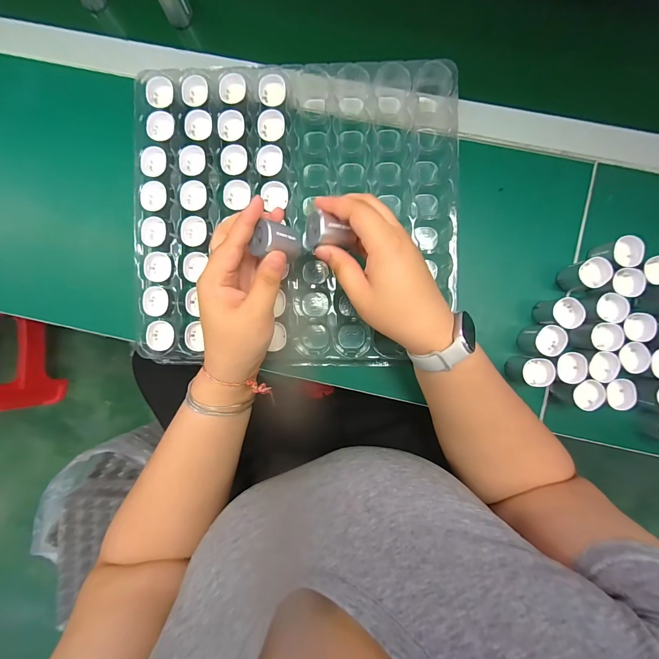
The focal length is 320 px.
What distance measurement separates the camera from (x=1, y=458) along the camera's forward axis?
116.1cm

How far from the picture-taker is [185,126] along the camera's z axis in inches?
12.81

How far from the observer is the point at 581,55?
87.1 centimetres

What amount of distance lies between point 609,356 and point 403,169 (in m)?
0.28

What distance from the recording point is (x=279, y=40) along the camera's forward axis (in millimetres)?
1296

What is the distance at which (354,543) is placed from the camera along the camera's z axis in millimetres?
211

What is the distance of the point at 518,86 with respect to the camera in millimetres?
1035

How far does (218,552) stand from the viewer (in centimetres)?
23.5

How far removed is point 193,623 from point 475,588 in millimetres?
174

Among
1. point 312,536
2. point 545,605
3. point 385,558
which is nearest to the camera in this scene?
point 545,605

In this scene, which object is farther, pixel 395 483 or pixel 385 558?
pixel 395 483

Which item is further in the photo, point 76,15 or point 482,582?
point 76,15

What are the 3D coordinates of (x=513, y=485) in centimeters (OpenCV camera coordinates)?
(16.8, 14.3, 29.1)

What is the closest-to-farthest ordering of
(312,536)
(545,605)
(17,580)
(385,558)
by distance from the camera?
(545,605)
(385,558)
(312,536)
(17,580)

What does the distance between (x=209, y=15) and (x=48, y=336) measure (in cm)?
133.5

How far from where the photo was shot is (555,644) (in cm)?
14.4

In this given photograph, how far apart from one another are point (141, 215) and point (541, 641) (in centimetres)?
43.3

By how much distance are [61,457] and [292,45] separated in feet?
5.97

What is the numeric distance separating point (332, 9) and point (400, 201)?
1338 mm

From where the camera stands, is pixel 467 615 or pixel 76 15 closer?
pixel 467 615

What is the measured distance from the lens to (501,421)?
0.28m

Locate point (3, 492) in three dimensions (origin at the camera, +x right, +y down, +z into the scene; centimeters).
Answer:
(-121.5, 60.8, 118.2)

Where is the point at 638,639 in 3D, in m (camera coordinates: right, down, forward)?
(0.136, 0.137, 0.140)
